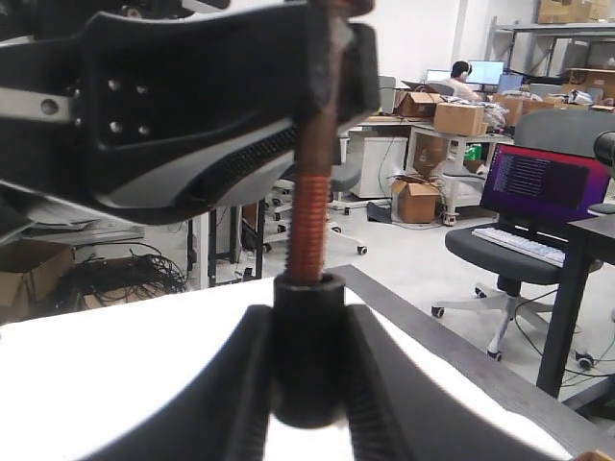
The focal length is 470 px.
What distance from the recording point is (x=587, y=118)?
2037 millimetres

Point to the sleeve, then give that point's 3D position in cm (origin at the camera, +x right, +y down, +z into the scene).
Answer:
(307, 347), at (0.0, 3.0, 10.5)

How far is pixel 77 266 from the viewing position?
2.09m

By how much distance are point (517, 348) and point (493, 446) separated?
2.19 metres

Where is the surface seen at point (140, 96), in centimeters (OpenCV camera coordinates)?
(-4.5, -3.1, 12.9)

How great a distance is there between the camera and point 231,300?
0.76m

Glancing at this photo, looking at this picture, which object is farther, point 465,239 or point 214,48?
point 465,239

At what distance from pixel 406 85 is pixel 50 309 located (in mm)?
3102

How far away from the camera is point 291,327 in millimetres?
106

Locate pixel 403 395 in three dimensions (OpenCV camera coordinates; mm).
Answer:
(16, 30, 78)

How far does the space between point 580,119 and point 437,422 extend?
7.676ft

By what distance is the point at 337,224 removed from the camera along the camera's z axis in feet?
10.71

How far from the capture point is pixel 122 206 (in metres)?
0.14

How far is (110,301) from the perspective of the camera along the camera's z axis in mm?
1873

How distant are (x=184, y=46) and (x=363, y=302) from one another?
0.71 meters

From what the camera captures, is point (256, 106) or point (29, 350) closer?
point (256, 106)

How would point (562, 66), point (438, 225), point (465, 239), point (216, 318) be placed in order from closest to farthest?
point (216, 318) < point (465, 239) < point (438, 225) < point (562, 66)

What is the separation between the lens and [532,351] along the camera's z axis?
1981 mm
